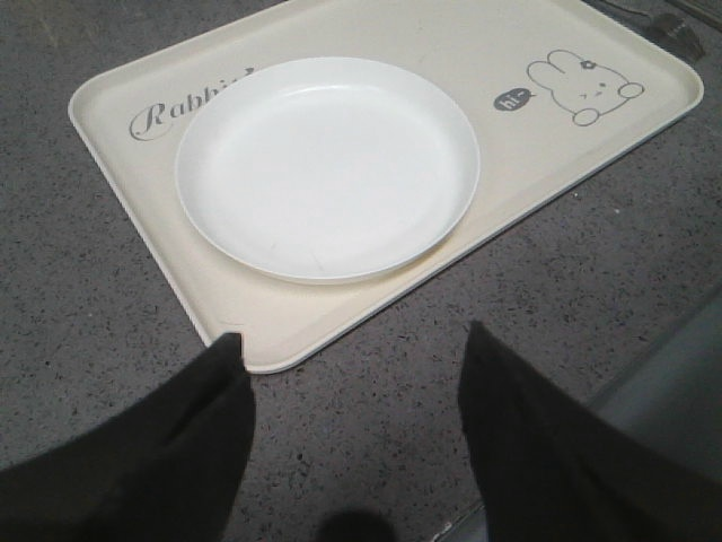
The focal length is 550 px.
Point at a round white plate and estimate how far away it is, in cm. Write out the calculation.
Position in the image: (324, 169)
Edge pixels: (176, 170), (478, 170)
Size in the image = 478 - 176 = 302 px
True size ≈ 18.1 cm
Depth = focal length × true size / size in the image = 550 × 18.1 / 302 = 33.0 cm
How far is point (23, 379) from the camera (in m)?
0.28
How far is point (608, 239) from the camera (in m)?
0.32
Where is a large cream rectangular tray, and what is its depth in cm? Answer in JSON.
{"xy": [522, 62], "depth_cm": 41.4}
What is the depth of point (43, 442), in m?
0.26
